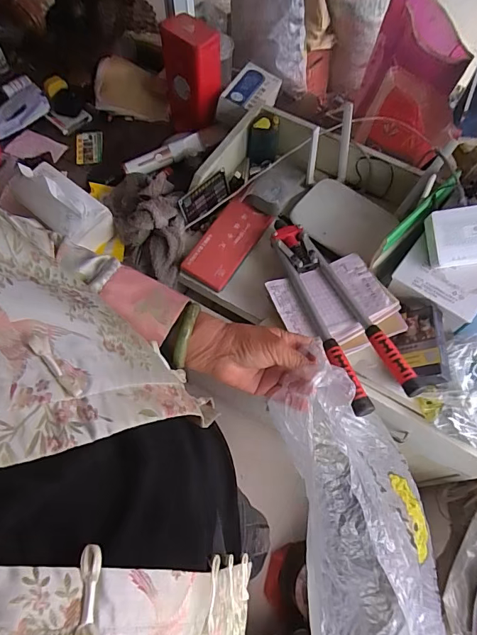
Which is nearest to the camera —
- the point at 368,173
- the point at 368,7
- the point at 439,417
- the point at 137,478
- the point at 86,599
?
the point at 86,599

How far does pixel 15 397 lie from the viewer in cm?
22.4

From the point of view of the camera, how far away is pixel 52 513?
20.2 centimetres

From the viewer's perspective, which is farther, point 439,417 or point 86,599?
point 439,417

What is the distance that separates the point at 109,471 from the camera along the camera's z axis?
23.8 cm

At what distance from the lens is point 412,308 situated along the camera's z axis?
70.8 centimetres

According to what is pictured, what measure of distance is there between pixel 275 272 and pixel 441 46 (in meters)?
1.088

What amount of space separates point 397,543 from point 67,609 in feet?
1.038

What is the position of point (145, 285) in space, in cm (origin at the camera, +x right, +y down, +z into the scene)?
(-9.7, -3.2, 43.4)

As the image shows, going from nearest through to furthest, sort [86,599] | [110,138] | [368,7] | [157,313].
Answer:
[86,599] → [157,313] → [110,138] → [368,7]

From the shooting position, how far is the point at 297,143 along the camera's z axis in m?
0.821

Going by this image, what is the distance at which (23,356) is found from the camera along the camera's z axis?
0.244 m

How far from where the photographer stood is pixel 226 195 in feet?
2.658

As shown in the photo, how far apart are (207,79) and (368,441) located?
748 mm

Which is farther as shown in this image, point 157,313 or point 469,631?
point 469,631

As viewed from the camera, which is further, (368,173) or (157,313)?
(368,173)

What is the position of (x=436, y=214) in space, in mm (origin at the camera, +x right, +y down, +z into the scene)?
(318, -164, 673)

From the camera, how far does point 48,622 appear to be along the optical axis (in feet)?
0.585

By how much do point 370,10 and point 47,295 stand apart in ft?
6.466

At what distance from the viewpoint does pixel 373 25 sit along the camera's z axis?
5.276ft

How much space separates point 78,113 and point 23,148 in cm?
14.1

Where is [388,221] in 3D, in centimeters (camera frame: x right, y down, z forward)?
(27.7, -17.5, 77.4)

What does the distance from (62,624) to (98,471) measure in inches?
2.84
